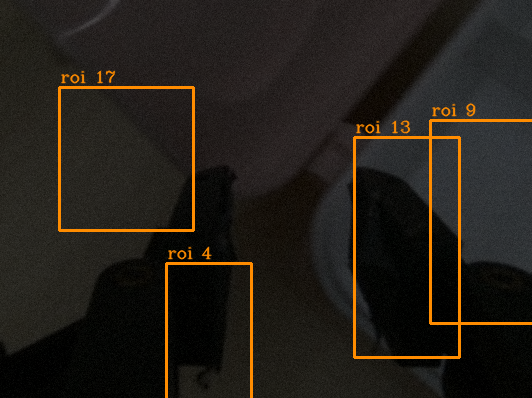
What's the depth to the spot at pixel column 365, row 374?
24.7 cm
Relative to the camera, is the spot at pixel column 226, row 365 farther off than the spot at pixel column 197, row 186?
Yes
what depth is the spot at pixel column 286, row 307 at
25.2 cm
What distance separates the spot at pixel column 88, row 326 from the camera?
6.1 cm
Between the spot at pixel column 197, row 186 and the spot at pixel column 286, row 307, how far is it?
16.9 cm
